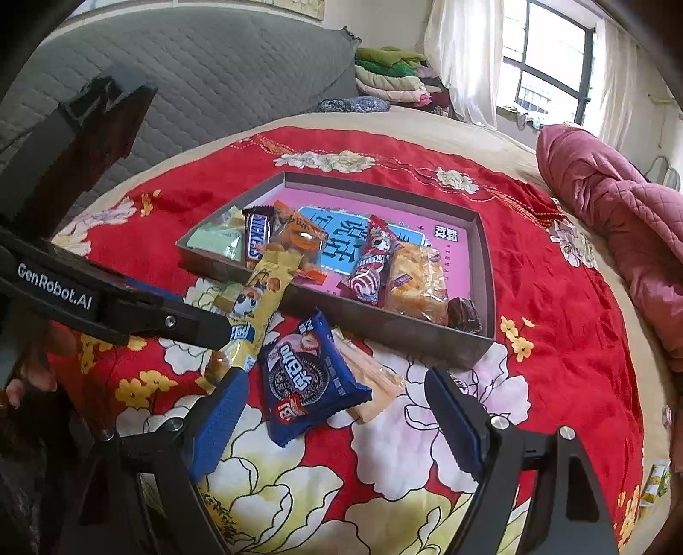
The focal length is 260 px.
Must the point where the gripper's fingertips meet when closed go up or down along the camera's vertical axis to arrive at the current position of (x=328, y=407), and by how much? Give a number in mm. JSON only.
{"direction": "down", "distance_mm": 20}

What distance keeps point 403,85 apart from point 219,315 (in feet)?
6.37

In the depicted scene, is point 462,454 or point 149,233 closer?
point 462,454

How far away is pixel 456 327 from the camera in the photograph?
18.1cm

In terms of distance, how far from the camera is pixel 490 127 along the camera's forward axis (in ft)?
5.71

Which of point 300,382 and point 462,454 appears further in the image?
point 300,382

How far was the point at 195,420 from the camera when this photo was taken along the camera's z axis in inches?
2.79

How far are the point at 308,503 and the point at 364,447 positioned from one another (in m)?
0.05

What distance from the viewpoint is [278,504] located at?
110 millimetres

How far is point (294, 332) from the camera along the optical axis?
165 millimetres

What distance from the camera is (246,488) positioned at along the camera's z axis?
11.4cm

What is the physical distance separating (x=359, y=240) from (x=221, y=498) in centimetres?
27.1

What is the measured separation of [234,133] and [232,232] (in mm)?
753

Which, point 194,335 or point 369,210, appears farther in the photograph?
point 369,210

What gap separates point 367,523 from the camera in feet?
0.34

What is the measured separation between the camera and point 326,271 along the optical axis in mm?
247

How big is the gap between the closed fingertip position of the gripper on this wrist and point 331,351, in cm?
1.8

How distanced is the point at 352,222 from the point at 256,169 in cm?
26.5

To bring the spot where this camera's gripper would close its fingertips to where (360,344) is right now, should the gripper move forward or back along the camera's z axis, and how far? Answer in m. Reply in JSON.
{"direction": "forward", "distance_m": 0.068}

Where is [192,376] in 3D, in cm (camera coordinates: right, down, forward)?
(-10.7, 5.7, 16.5)

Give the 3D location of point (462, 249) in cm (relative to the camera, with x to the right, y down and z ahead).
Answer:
(14.9, -6.0, 28.7)

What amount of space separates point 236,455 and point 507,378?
19.9 cm

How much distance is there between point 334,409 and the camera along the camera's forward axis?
0.13 meters

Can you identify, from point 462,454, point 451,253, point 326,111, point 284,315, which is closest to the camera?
point 462,454

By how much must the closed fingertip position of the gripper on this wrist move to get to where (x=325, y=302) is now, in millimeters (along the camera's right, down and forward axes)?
(-11, -34, 62)

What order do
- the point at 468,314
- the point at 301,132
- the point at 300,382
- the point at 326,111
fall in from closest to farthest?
1. the point at 300,382
2. the point at 468,314
3. the point at 301,132
4. the point at 326,111

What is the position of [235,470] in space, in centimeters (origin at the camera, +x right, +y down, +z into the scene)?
(-6.0, 10.0, 12.1)
